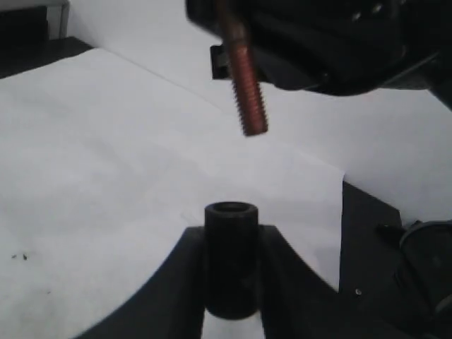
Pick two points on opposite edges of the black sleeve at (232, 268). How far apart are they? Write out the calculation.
Real size: about 3.7 cm
Endpoints: (232, 201), (232, 319)
Size in pixels = 319 - 201 = 118 px
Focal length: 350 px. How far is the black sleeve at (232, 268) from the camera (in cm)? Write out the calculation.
Depth = focal length * real size / size in pixels = 350 * 3.7 / 118 = 11.0 cm
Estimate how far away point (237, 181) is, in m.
0.535
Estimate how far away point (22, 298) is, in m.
0.315
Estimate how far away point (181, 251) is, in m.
0.096
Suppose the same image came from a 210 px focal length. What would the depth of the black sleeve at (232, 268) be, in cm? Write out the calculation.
Depth = focal length * real size / size in pixels = 210 * 3.7 / 118 = 6.6 cm
